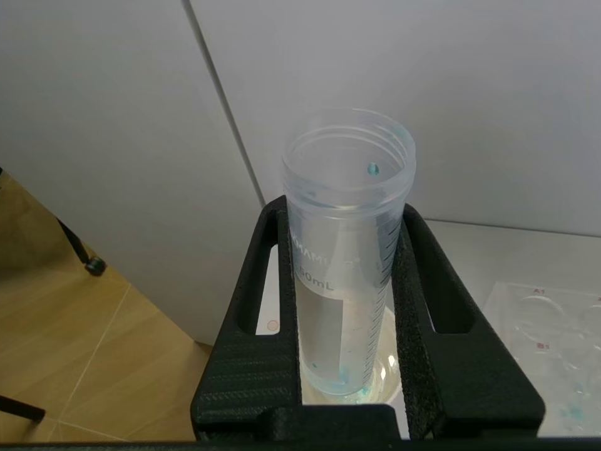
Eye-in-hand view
> Looking at this photo, what's the depth of the surface at (114,349), in mm? Spell it out.
one thousand three hundred nineteen millimetres
> Could you work out the distance between the surface at (176,413) and the surface at (253,353), in mm? Spell it out.
one thousand two hundred forty-nine millimetres
> Which one is farther, camera-wise: the surface at (184,357) or the surface at (280,30)?
the surface at (184,357)
> How far does the surface at (176,413) lie from the point of view of this shot, in mm? Spell it out.
one thousand one hundred sixty-one millimetres
